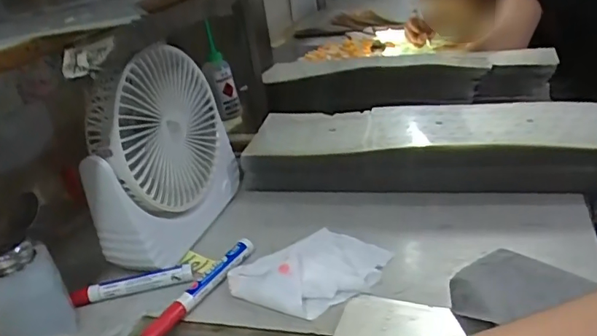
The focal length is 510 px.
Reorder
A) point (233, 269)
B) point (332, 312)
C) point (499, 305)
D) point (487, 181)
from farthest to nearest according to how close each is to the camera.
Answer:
1. point (487, 181)
2. point (233, 269)
3. point (332, 312)
4. point (499, 305)

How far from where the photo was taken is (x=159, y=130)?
1.645ft

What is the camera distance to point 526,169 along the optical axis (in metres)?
0.52

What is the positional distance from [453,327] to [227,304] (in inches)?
7.74

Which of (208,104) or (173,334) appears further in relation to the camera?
(208,104)

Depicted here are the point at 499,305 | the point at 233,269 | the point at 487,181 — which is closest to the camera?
the point at 499,305

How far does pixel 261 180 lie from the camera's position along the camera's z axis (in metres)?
0.62

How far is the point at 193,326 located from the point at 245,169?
22.4cm

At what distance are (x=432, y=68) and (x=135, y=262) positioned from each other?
1.487 ft

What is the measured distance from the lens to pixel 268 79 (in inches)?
39.00

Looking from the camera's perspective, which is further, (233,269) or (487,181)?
(487,181)

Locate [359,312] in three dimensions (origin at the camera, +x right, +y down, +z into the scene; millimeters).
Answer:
(47, 113, 396)

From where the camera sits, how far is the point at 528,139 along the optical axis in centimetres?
51.2

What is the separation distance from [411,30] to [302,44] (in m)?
0.46

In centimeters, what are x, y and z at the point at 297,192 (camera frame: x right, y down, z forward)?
(-0.1, 2.9, 61.9)

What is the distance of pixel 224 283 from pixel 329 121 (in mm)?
263

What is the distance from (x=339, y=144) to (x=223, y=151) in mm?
138

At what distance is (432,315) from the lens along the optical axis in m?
0.39

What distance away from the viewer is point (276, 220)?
59.7 cm

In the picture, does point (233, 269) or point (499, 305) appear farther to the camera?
point (233, 269)

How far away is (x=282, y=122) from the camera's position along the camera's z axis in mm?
681

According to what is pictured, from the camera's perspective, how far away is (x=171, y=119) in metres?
0.51

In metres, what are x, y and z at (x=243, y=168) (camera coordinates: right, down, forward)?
(-0.067, 0.001, 0.619)
